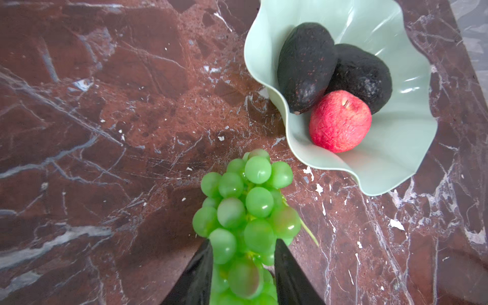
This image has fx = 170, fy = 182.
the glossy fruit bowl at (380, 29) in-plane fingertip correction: right 17.2 cm; up 12.0 cm
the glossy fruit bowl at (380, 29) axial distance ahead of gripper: 18.8 cm
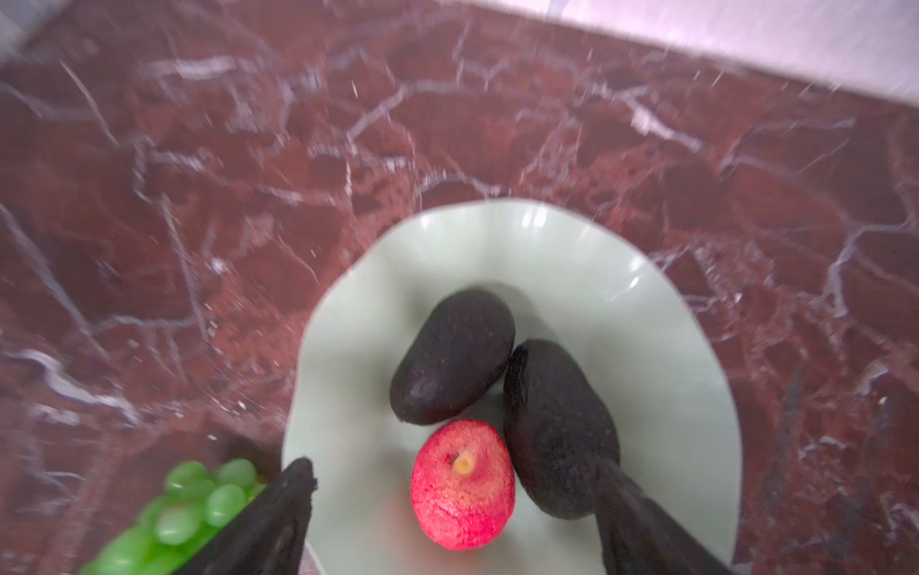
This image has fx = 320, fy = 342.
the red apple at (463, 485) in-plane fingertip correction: right 0.9 cm; down 6.7 cm
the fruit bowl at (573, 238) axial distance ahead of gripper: 12.8 cm
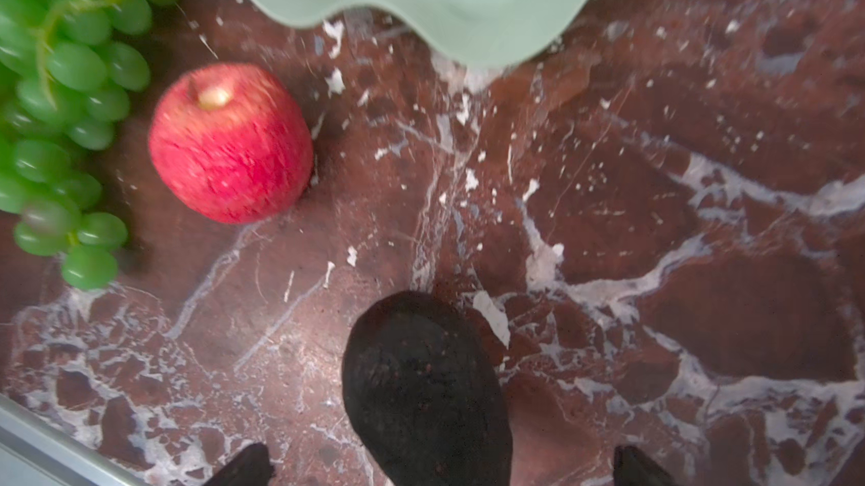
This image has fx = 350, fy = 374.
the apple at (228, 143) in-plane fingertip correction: left 7.2 cm; up 6.7 cm
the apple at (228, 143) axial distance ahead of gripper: 6.8 cm
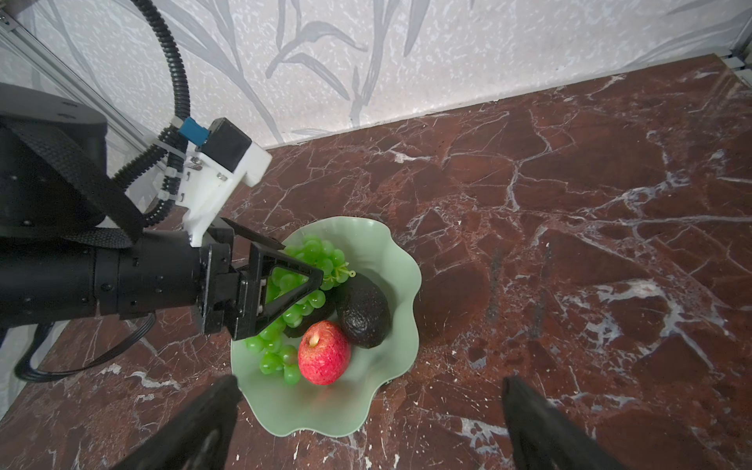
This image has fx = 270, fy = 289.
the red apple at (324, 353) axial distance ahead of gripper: 13.3 cm
